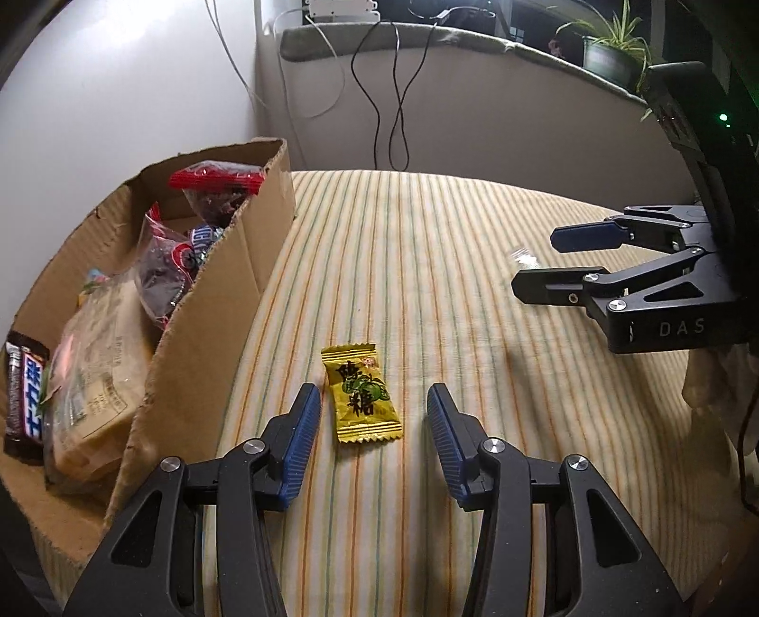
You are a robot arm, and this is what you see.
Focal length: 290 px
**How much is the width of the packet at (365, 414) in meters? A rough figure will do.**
0.02 m or so.

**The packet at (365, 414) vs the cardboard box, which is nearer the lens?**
The cardboard box is closer to the camera.

